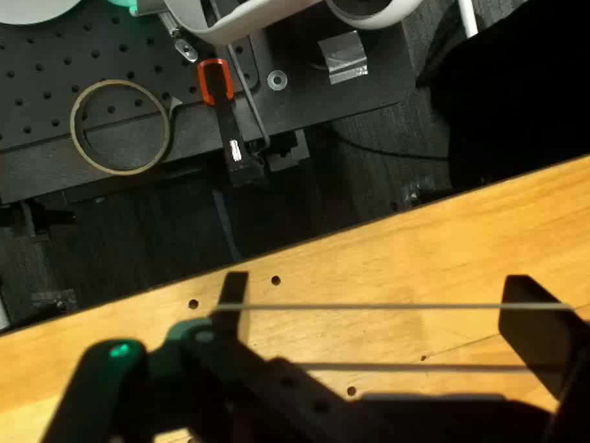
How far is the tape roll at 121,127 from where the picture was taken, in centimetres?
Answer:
Estimated at 42 centimetres.
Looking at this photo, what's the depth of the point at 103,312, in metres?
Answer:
That's 0.43 metres.
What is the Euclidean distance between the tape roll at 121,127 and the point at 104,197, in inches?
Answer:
They're about 33 inches apart.
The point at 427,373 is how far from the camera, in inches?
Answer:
18 inches, roughly.
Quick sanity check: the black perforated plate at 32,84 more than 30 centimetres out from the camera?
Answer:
yes
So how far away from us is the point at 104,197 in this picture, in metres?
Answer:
Looks like 1.18 metres.
